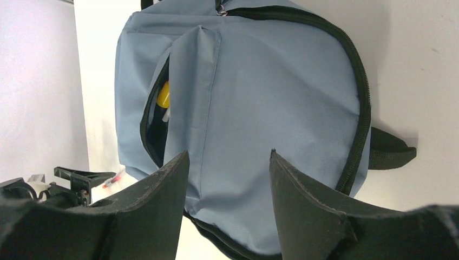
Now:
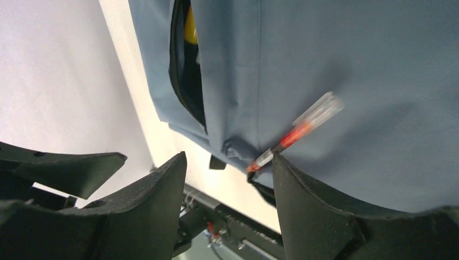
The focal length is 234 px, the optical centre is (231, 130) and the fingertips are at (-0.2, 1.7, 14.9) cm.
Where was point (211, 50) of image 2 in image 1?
[177, 114]
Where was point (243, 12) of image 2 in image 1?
[200, 94]
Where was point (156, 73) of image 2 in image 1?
[126, 125]
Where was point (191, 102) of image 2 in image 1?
[152, 150]
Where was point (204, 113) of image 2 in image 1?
[163, 159]
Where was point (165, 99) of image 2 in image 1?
[129, 145]
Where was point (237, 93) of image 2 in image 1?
[189, 146]
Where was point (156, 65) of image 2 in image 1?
[127, 118]
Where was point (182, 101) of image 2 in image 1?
[146, 148]
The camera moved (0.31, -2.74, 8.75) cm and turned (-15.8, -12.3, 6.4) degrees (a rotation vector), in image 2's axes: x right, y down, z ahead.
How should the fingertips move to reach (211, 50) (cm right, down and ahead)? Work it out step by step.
Match in image 1: (177, 114)
Lens distortion: small, but the point shifts too little to triangulate reliably
Depth ~ 18.5 cm
Right of the camera = (x - centre x) * depth / focal length = (211 - 231) * 18.5 / 234 = -1.6 cm
Down from the camera = (y - centre y) * depth / focal length = (50 - 130) * 18.5 / 234 = -6.3 cm
Offset = (right, down, depth) - fingertips = (-1.6, -6.3, 18.5) - (-0.2, 1.7, 14.9) = (-1.4, -8.0, 3.6) cm
Between the fingers? no
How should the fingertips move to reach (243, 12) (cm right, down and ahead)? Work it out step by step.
Match in image 1: (200, 94)
Lens distortion: small, but the point shifts too little to triangulate reliably
Depth ~ 18.6 cm
Right of the camera = (x - centre x) * depth / focal length = (243 - 231) * 18.6 / 234 = 1.0 cm
Down from the camera = (y - centre y) * depth / focal length = (12 - 130) * 18.6 / 234 = -9.4 cm
Offset = (right, down, depth) - fingertips = (1.0, -9.4, 18.6) - (-0.2, 1.7, 14.9) = (1.2, -11.1, 3.7) cm
Between the fingers? no
